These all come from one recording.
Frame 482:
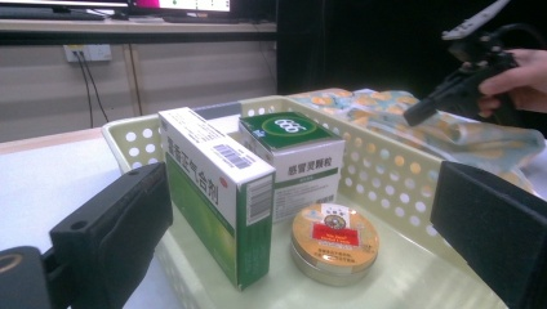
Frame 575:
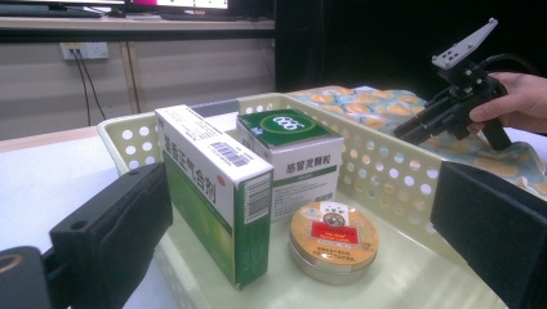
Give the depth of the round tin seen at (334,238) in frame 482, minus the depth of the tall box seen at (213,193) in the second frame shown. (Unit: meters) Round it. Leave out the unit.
0.03
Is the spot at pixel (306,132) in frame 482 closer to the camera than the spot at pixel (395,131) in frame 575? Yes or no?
yes
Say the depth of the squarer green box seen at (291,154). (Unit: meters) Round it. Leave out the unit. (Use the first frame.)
0.24
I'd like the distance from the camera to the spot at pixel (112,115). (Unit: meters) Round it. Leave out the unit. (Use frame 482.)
1.42
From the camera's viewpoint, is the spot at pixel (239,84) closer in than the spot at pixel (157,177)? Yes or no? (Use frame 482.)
no
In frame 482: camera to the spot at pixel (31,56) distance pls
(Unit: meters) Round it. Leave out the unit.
1.15
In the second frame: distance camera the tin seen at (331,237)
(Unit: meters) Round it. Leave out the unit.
0.22
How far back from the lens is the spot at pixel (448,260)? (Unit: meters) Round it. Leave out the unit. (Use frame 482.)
0.23
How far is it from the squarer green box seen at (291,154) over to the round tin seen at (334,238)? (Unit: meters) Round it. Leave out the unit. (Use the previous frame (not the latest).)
0.08
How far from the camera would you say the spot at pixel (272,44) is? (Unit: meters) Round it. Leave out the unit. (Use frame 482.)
1.89
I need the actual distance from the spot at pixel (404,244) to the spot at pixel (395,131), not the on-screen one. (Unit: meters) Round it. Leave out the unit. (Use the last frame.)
0.25
